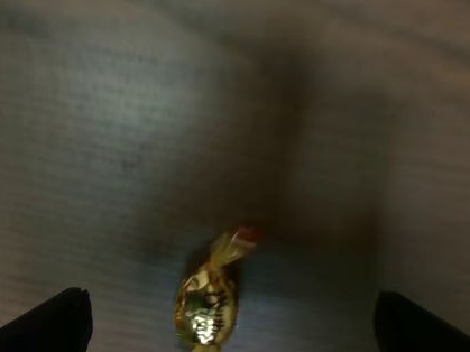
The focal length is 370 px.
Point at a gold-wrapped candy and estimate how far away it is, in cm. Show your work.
Position in the image: (205, 305)
Endpoints: (179, 292), (236, 308)
Span in pixels = sqrt((236 - 179)^2 + (308 - 292)^2) = 59 px
Actual span: about 1.9 cm
Distance from the camera = focal length * actual span / span in pixels = 370 * 1.9 / 59 = 11.9 cm
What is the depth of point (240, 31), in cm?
11.3
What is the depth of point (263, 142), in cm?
11.9
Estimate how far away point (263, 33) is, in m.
0.113
